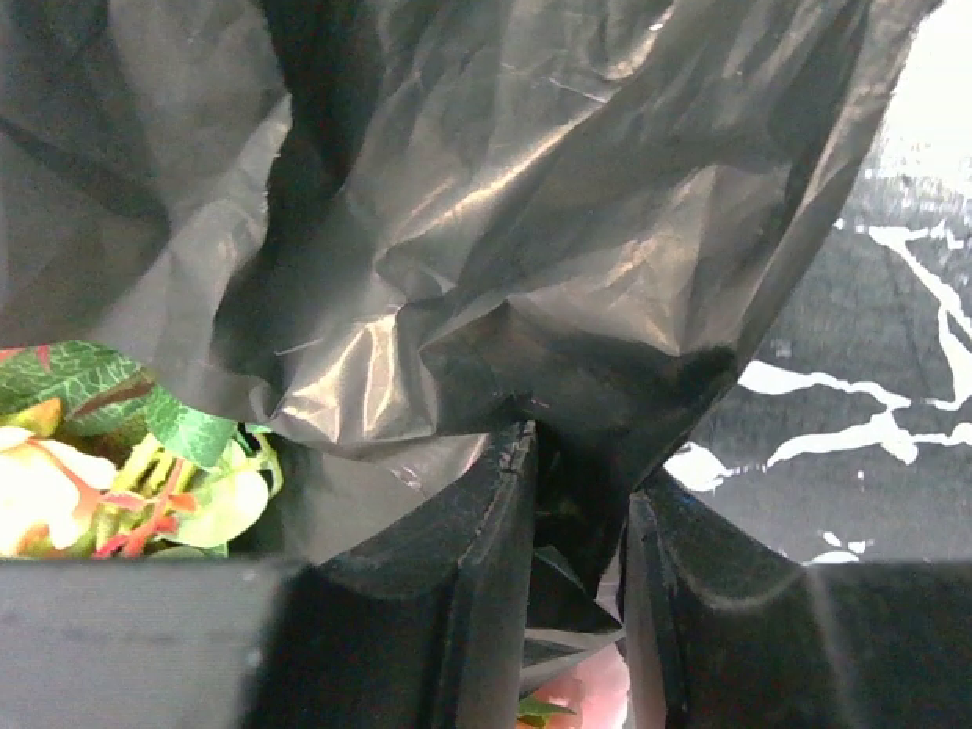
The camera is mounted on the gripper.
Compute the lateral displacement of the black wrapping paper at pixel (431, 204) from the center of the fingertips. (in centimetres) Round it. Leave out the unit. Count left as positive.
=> 3
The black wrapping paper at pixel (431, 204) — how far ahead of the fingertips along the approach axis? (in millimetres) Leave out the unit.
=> 27
